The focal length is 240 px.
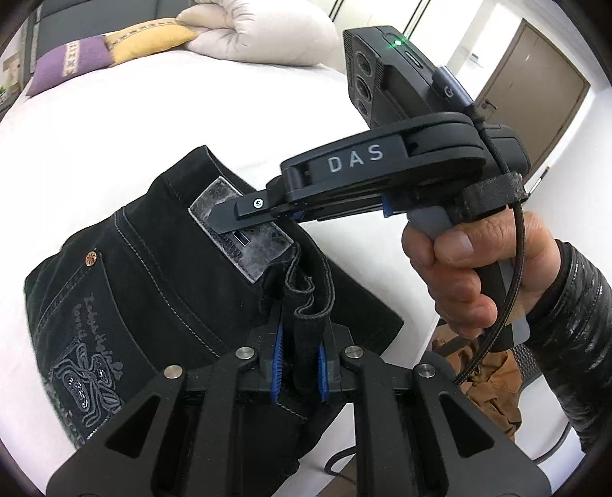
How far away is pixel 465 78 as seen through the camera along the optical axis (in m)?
1.577

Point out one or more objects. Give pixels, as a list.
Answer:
- white bed [134,126]
- white duvet [267,30]
- brown garment [486,378]

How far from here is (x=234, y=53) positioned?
631mm
